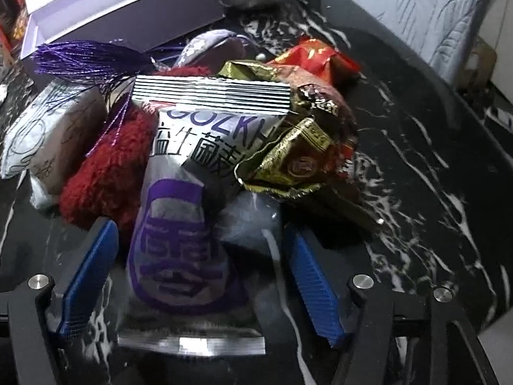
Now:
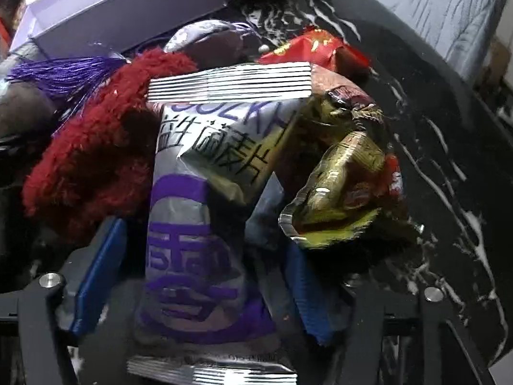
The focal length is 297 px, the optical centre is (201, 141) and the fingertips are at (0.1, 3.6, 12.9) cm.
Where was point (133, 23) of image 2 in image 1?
[136, 33]
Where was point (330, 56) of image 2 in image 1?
[324, 64]
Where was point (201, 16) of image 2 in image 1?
[202, 27]
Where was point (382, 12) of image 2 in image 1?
[370, 21]
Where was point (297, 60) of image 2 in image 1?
[295, 67]
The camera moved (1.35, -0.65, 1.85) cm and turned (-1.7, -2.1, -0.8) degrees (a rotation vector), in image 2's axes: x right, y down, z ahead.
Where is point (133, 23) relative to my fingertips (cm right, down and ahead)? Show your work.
Same point in image 1: (136, 33)
Lens distortion: too large to triangulate
Estimated depth ≈ 26.6 cm
Right of the camera ≈ -6.6 cm
Down from the camera ≈ -11.5 cm
Offset = (right, down, depth) - fingertips = (-6.6, -11.5, 26.6) - (0.1, 3.6, 12.9) = (-6.7, -15.1, 13.7) cm
Between the fingers? no
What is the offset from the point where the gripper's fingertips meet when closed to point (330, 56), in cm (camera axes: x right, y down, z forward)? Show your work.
Same point in image 1: (324, 64)
Lens distortion: too large to triangulate
Estimated depth ≈ 15.4 cm
Right of the camera ≈ 7.4 cm
Down from the camera ≈ -4.9 cm
Offset = (right, down, depth) - fingertips = (7.4, -4.9, 15.4) - (0.1, 3.6, 12.9) = (7.3, -8.5, 2.5) cm
Between the fingers? no
